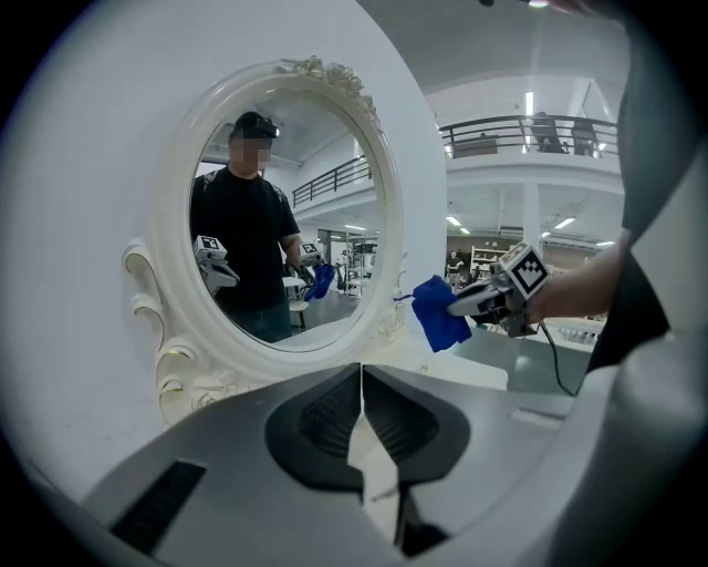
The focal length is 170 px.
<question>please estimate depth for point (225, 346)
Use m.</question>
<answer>0.192 meters.</answer>
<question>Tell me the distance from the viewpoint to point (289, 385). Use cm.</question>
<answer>7.2 centimeters.</answer>
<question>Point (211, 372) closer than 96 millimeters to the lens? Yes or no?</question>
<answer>No.</answer>
